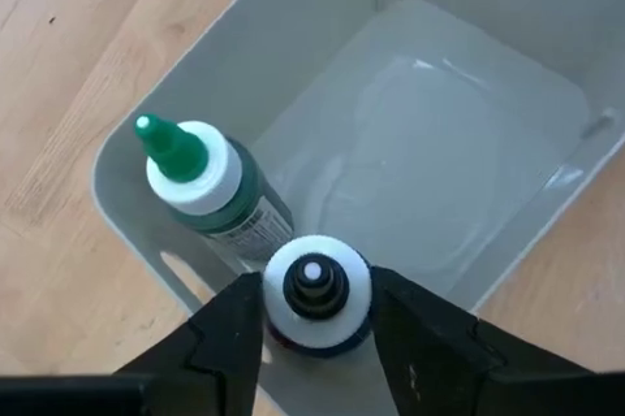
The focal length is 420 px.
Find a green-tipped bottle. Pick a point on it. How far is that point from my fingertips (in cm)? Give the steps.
Where the fingertips would meet: at (313, 280), depth ~ 11.0 cm
Green-tipped bottle: at (203, 183), depth ~ 12.2 cm
Forward = object depth - fingertip depth = 12.2 - 11.0 = 1.2 cm
Right of the fingertips ~ -3.0 cm
Down from the fingertips ~ -2.6 cm
Straight-line distance = sqrt(forward**2 + right**2 + down**2) = sqrt(1.2**2 + (-3.0)**2 + (-2.6)**2) = 4.1 cm
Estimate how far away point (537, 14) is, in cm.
20.4
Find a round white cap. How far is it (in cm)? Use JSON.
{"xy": [313, 291], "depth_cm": 9.7}
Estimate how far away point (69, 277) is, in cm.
23.8
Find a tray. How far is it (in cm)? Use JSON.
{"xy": [440, 138], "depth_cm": 20.7}
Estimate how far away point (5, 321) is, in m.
0.240
